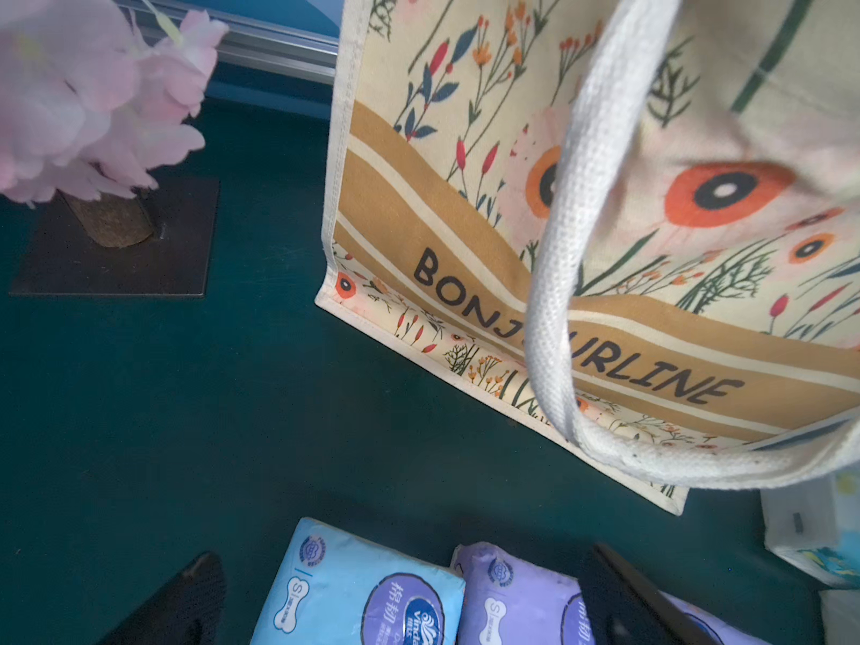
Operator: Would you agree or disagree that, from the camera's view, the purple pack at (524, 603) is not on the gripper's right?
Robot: disagree
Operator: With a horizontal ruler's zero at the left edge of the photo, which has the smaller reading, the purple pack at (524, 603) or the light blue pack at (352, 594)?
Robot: the light blue pack
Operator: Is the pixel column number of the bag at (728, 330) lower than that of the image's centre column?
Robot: no
